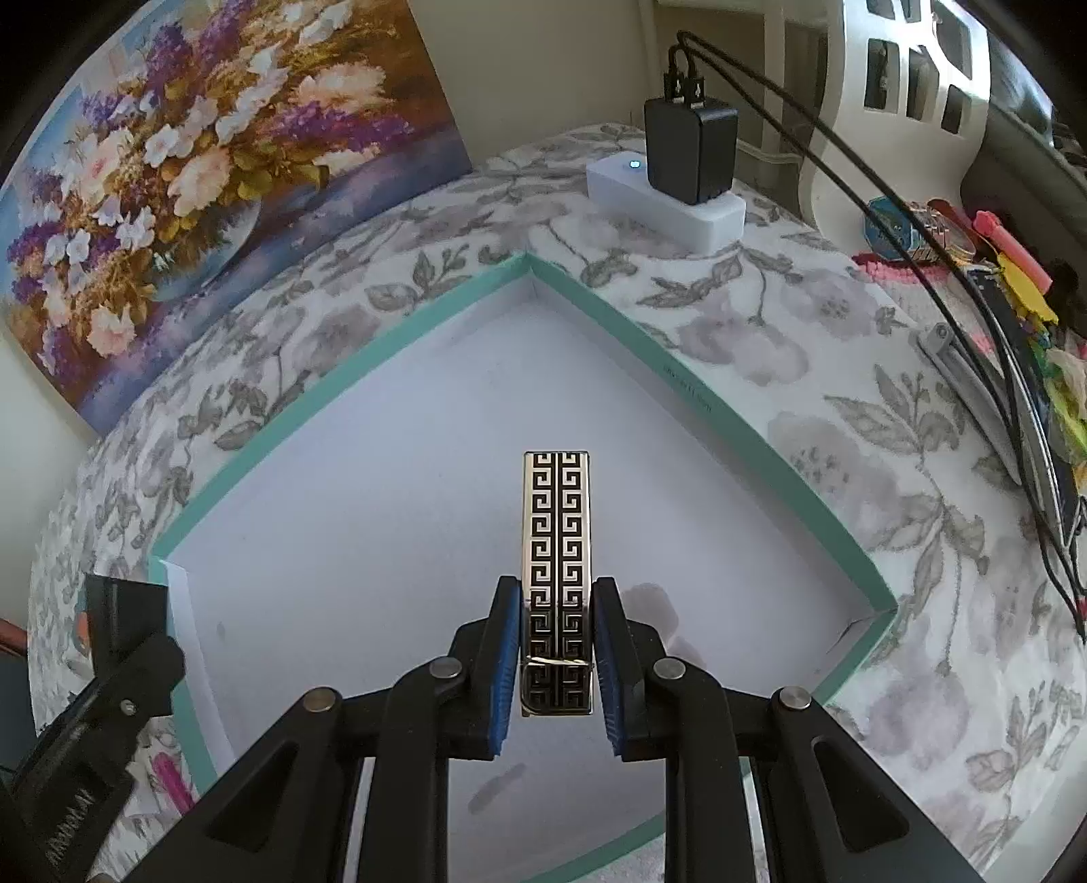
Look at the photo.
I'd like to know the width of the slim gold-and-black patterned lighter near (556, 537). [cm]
About 1.9 cm.
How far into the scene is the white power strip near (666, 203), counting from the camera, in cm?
About 20.9 cm.
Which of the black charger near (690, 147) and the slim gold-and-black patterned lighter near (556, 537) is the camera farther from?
The black charger.
